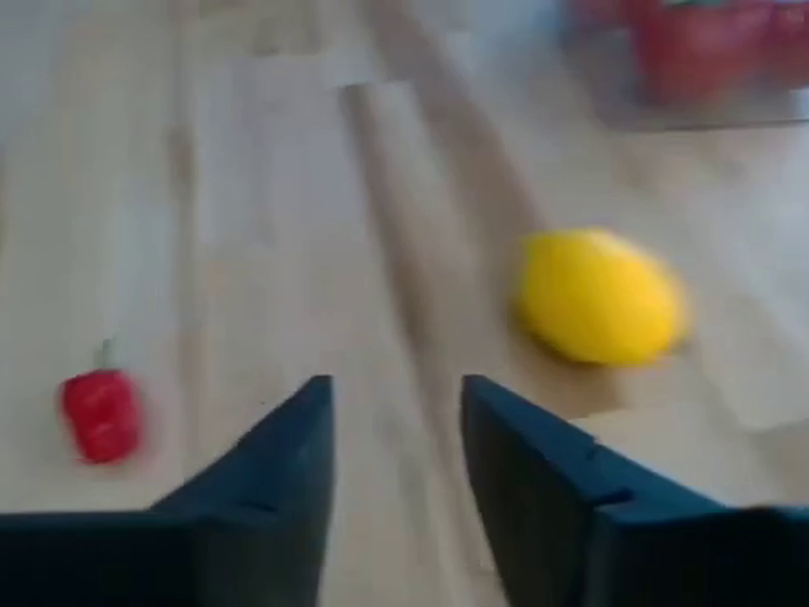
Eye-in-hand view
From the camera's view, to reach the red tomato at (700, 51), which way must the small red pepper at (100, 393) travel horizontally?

right

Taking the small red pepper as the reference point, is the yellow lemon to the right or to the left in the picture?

right

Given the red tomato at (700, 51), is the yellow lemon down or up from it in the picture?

down

